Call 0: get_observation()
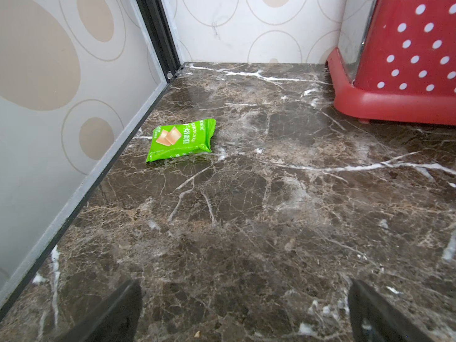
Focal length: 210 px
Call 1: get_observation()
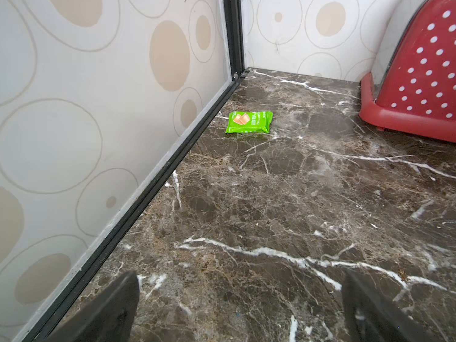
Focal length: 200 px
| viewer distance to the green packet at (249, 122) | 0.362m |
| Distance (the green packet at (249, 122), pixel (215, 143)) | 0.070m |
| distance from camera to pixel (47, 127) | 0.236m |
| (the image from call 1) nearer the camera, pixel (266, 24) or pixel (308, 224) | Pixel (308, 224) |
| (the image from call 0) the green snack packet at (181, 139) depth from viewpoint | 0.251m |
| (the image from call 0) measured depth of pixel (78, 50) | 0.288m |
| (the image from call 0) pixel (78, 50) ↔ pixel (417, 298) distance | 0.427m |
